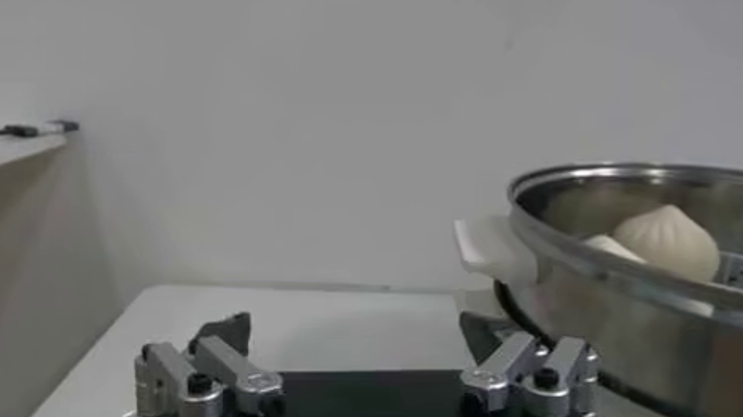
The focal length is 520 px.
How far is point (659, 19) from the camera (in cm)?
58.9
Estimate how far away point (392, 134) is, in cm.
65.7
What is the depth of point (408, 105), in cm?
64.4
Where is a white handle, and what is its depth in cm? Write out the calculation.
Pixel: (495, 255)
Opposite edges: (462, 258), (528, 248)
Size in pixels = sqrt((528 - 462)**2 + (258 - 248)**2) = 67 px
Physical size ~ 4.1 cm
Depth = focal length * physical size / size in pixels = 520 * 4.1 / 67 = 31.8 cm
